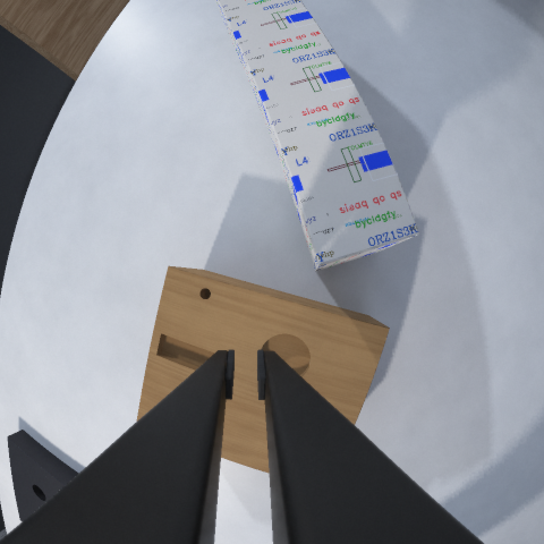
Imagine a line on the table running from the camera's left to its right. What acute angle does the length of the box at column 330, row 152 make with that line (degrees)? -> 74 degrees
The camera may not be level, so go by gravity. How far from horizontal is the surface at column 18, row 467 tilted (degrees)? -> 0 degrees
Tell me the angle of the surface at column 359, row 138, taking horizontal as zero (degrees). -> 0 degrees
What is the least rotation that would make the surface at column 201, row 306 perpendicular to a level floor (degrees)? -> 90 degrees
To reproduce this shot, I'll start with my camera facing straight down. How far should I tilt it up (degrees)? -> 7 degrees
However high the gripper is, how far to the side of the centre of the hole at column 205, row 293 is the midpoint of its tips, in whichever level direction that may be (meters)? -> 0.04 m
